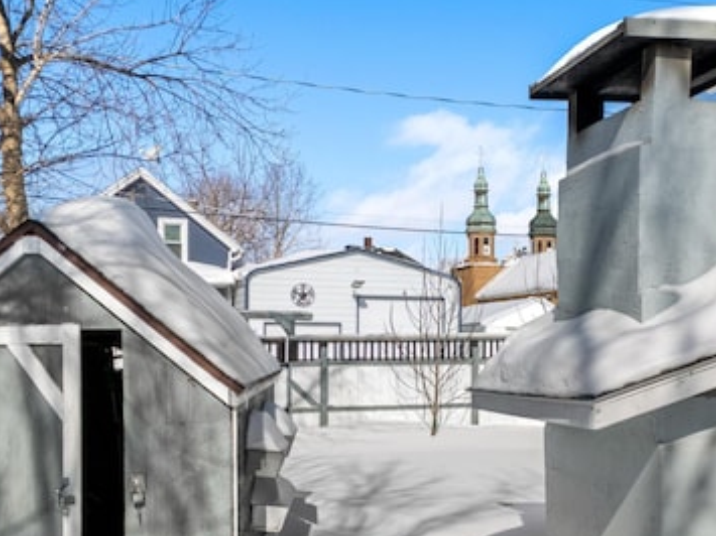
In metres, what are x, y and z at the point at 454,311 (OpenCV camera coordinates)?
(2.82, 1.26, 23.64)

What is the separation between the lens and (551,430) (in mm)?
6183

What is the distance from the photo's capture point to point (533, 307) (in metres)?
30.2

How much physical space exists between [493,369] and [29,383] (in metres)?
3.66

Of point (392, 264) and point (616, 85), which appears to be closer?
point (616, 85)

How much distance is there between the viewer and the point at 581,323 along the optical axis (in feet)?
17.8

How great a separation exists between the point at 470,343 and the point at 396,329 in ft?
27.1

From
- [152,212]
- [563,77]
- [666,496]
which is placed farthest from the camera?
[152,212]

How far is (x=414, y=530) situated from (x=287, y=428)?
2.15 meters

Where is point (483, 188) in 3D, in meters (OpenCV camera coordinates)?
(10.69, -6.78, 69.30)

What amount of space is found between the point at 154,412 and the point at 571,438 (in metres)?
3.23

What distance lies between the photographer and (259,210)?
137ft

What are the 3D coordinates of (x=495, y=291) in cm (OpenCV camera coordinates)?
(745, 126, 4396)

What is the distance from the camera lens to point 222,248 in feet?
90.5

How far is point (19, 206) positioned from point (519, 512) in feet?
24.4

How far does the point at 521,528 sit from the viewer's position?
9.20 meters

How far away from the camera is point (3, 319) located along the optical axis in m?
6.88

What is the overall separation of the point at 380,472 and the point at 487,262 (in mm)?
46232

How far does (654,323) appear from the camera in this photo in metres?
4.74

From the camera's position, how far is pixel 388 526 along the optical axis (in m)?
9.76

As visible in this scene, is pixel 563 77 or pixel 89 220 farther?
pixel 89 220

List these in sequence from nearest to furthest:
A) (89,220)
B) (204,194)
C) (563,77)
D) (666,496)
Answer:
(666,496), (563,77), (89,220), (204,194)

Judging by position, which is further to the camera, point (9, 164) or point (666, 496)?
point (9, 164)
